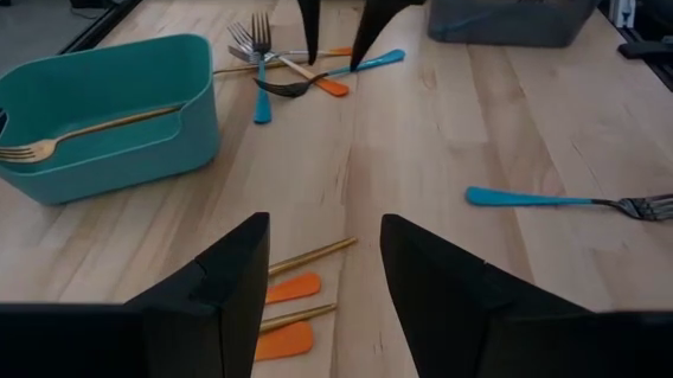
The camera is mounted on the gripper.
**If this image were projected onto a thin screen and watched from behind the screen, would the gold fork near (29, 153) appear to the left or right of the gold utensil near (300, 260)?**
right

**If this photo were mirrored left-to-right, would the gold utensil near (300, 260) then appear to the left of the gold fork near (29, 153)?**
yes

